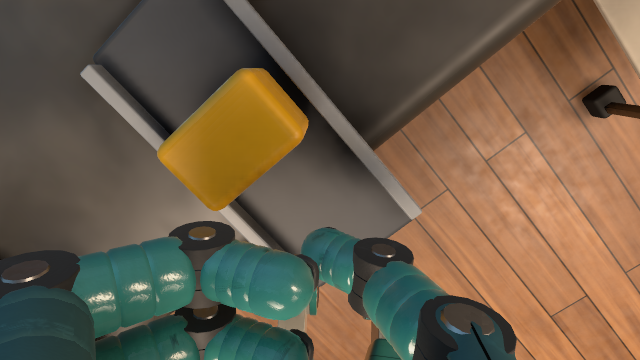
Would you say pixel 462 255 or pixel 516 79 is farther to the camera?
pixel 462 255

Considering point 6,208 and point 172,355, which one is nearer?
point 172,355

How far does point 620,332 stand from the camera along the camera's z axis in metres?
1.270

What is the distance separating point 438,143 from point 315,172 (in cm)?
100.6

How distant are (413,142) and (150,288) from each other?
1.070m

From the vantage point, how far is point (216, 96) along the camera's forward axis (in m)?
0.111

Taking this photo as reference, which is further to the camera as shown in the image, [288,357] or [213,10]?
[213,10]

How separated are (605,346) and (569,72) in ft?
3.309

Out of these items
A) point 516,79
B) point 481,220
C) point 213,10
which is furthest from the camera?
point 481,220

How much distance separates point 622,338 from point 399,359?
115.8cm

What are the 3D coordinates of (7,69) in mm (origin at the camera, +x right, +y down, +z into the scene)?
(-136, -48, 155)

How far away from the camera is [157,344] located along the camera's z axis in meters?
0.084

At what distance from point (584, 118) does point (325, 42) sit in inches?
47.11

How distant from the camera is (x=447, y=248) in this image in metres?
1.191

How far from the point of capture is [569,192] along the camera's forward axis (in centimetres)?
111.8

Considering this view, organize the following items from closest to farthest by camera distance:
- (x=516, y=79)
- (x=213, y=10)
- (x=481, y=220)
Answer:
(x=213, y=10)
(x=516, y=79)
(x=481, y=220)

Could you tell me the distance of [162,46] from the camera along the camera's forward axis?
0.454ft

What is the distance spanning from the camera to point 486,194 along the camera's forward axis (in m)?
1.129

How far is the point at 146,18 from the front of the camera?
5.33 inches

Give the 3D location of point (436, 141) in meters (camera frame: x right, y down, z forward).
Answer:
(0.355, -0.117, 1.082)

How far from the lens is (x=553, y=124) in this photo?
41.56 inches

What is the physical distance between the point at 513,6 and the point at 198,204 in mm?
161

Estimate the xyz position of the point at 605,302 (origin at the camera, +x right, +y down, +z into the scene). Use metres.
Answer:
(0.993, 0.426, 1.235)
